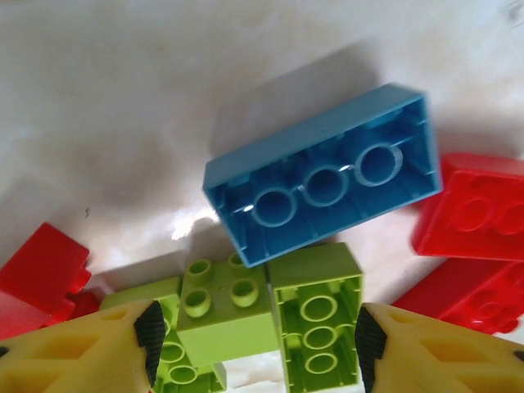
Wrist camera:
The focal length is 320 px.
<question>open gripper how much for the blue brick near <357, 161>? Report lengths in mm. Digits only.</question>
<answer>35</answer>
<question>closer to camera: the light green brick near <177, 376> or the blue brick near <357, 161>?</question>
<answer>blue brick</answer>
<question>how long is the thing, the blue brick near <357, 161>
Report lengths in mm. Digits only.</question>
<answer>63</answer>
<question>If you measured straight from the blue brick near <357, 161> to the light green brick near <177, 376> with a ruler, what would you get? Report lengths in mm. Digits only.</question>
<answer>119</answer>
